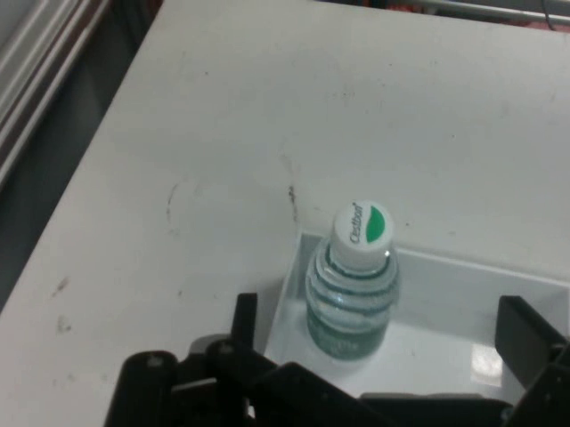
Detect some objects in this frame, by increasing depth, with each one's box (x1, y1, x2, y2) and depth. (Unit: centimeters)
1. clear water bottle: [305, 201, 399, 360]; 30.2 cm
2. white plastic tray: [265, 235, 570, 403]; 43.9 cm

